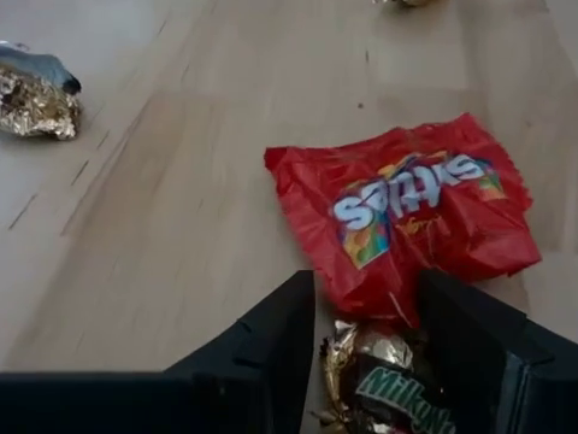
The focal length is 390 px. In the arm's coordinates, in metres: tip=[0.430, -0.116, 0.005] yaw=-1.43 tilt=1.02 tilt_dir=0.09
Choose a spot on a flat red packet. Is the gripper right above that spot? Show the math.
Flat red packet: at (410, 210)
Going straight down, the gripper lands at: (363, 288)
Offset right in the image: about 0.010 m
Offset up in the image: about 0.011 m
Image right, in the arm's axes = (cos(yaw), sin(yaw)) = (cos(-1.43), sin(-1.43)) = (0.140, -0.990)
Image up, in the arm's axes = (-sin(yaw), cos(yaw)) = (0.990, 0.140)
Move = offset right * image right + offset up * image up = 0.010 * (0.140, -0.990) + 0.011 * (0.990, 0.140) = (0.012, -0.008) m
Target = tip + move = (0.430, -0.116) + (0.012, -0.008) = (0.442, -0.124) m
Length of the move = sqrt(0.012^2 + (-0.008)^2) = 0.014 m
Lined up (within 0.02 m)? 0.014 < 0.02, so yes
